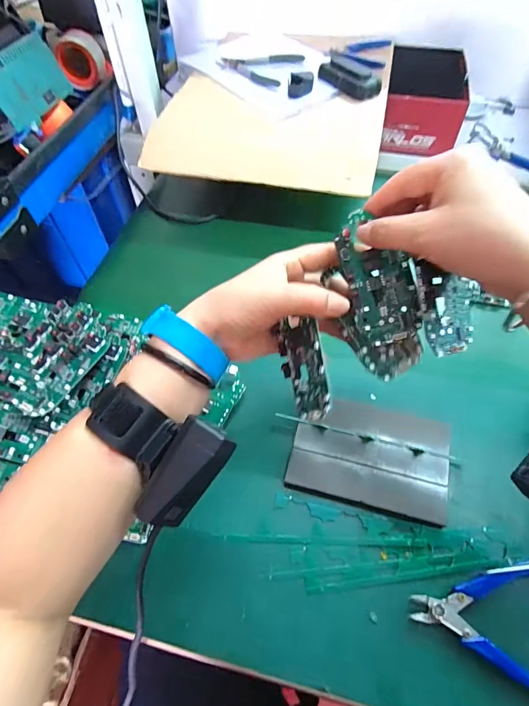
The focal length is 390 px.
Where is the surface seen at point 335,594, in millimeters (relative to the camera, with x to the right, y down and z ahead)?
(60, 203, 332)

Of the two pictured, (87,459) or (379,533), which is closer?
(87,459)

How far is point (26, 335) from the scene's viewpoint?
1.266 ft

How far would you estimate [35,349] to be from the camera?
0.378 m

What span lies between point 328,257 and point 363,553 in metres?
0.258

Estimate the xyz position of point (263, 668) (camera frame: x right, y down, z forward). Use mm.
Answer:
(-1, 246, 306)

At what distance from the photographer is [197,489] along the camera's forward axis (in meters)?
0.249

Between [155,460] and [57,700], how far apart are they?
17.74 inches

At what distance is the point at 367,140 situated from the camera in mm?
616

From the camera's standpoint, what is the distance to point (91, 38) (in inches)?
27.13

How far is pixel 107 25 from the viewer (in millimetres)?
592

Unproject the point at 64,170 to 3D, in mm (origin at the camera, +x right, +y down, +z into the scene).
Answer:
(-309, -281, 606)

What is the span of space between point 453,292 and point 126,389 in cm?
23.4

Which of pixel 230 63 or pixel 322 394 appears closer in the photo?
pixel 322 394

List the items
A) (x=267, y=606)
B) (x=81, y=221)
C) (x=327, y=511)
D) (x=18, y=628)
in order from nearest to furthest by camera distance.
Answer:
(x=18, y=628)
(x=267, y=606)
(x=327, y=511)
(x=81, y=221)

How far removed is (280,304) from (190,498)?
0.139 metres

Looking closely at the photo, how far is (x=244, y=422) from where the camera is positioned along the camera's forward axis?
1.344 ft

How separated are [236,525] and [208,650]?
3.73 inches

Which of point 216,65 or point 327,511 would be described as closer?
point 327,511

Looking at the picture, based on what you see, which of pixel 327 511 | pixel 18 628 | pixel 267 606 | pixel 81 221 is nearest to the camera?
pixel 18 628

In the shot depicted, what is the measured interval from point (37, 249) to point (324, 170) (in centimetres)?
78.7

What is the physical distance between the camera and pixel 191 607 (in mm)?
327

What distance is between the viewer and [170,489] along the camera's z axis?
0.241 m
